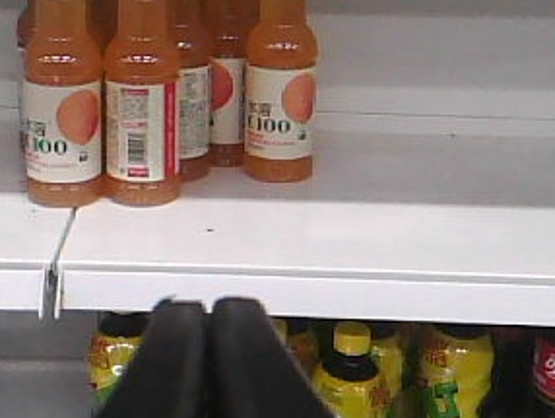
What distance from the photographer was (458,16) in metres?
0.982

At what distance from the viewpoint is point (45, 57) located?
74.2 cm

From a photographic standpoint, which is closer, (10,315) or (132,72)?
(132,72)

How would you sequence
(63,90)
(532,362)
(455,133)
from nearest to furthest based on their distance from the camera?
(63,90) → (532,362) → (455,133)

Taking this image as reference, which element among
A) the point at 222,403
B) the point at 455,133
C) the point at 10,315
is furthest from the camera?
the point at 10,315

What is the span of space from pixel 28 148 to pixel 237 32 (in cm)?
21.7

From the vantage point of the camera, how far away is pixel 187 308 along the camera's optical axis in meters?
0.112

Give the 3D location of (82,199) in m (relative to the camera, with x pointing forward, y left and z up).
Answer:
(0.784, 0.161, 0.007)

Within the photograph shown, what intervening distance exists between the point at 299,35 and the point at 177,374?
0.750 m

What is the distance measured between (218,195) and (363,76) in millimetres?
256

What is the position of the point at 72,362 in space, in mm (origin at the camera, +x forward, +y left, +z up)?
(1107, 235, -176)

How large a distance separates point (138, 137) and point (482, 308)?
0.961ft

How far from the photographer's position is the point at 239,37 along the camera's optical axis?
857 mm

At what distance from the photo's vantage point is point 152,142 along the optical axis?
772 mm

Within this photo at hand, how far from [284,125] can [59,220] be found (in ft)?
0.705

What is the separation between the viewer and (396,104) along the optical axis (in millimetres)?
1009

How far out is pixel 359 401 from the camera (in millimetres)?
809

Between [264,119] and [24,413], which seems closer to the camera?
[264,119]

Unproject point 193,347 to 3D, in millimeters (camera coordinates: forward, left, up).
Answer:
(102, 9, -14)

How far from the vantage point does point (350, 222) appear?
0.788 metres

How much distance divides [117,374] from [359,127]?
0.362 metres

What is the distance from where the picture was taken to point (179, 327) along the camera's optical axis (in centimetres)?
10.8

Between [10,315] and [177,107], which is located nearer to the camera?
[177,107]
